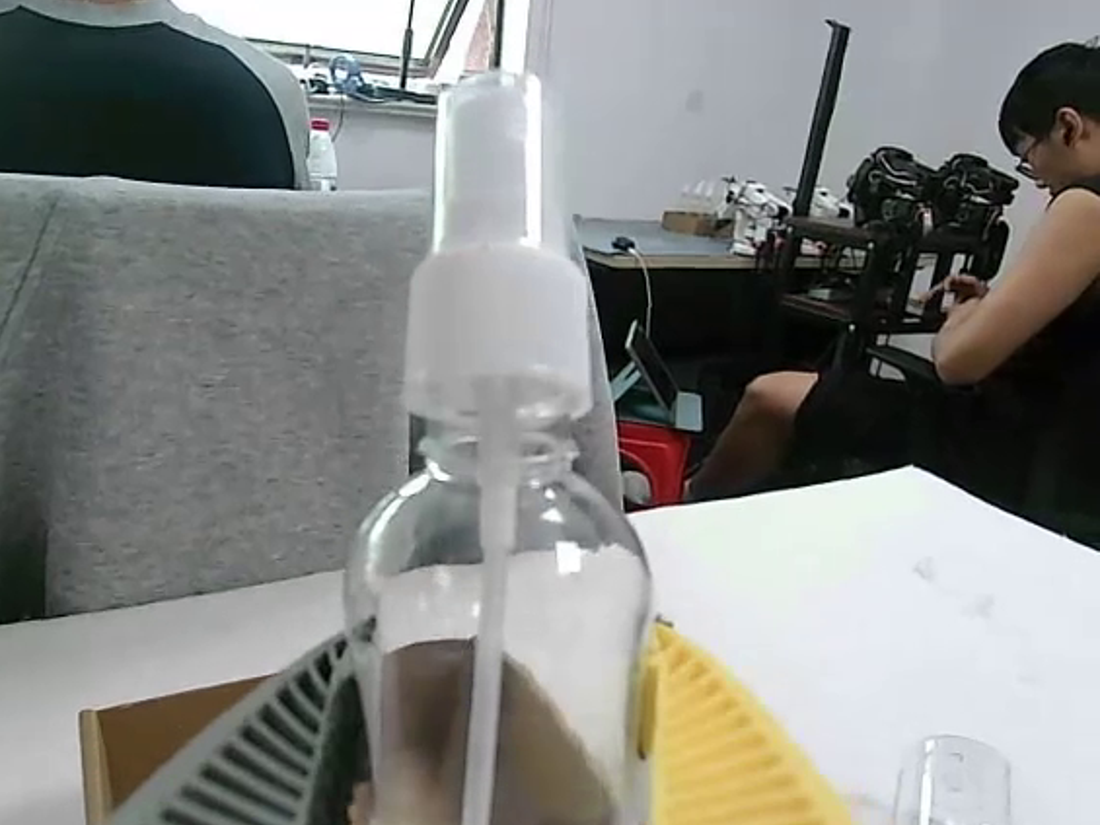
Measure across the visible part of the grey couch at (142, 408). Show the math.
True span: about 21.8 cm
Endpoints: (142, 183), (142, 602)
Span in pixels = 602 - 183 = 419 px
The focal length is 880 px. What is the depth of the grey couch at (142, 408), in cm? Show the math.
Depth = focal length * true span / span in pixels = 880 * 21.8 / 419 = 45.8 cm
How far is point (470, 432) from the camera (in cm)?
10.5
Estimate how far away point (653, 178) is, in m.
2.533
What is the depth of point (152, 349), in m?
0.436
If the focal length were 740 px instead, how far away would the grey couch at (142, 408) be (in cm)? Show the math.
Depth = focal length * true span / span in pixels = 740 * 21.8 / 419 = 38.5 cm
